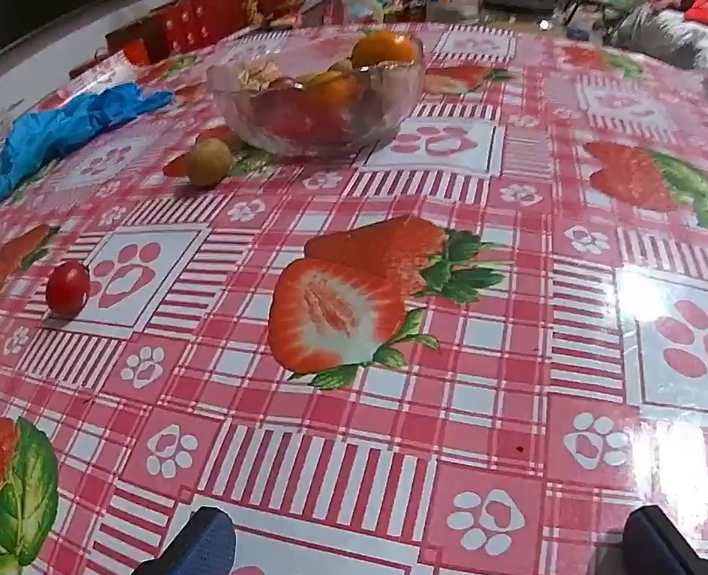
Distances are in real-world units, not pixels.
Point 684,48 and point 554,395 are 1.962 metres apart.
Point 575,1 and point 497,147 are 2.287 metres apart.
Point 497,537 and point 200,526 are 0.073 metres apart.
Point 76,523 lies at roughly 0.115 metres from the camera.
